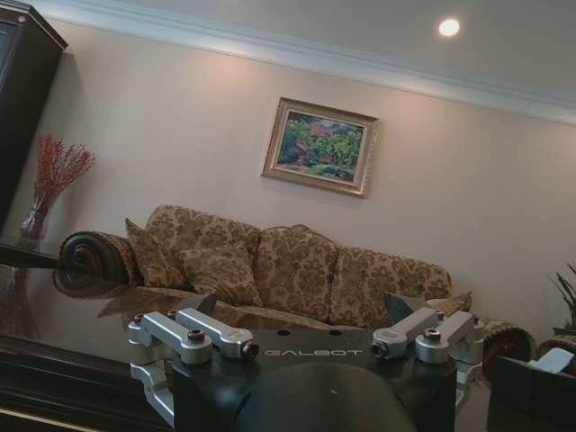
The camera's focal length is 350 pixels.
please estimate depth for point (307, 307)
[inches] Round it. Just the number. 83
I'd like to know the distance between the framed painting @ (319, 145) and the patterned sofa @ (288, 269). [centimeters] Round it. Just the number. 100
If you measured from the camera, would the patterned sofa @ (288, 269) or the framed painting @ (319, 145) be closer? patterned sofa
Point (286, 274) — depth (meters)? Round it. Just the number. 2.17
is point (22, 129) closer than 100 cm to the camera no
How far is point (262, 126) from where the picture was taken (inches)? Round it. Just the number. 105
